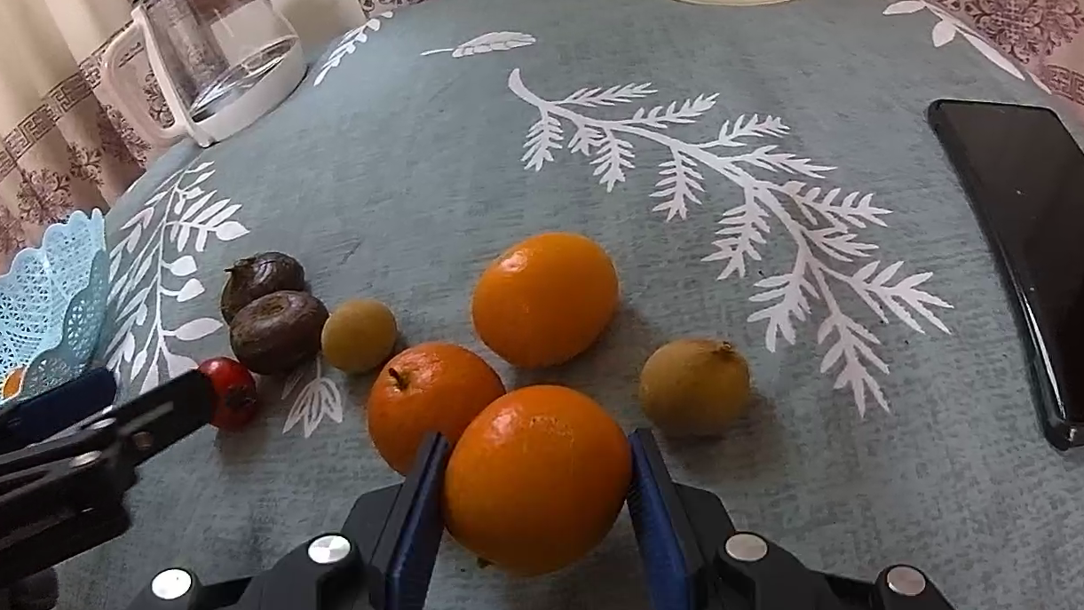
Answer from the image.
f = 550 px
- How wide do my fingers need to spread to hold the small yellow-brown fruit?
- 0.029 meters
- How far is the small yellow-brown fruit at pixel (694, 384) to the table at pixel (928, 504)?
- 0.070 meters
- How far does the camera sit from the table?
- 0.103 meters
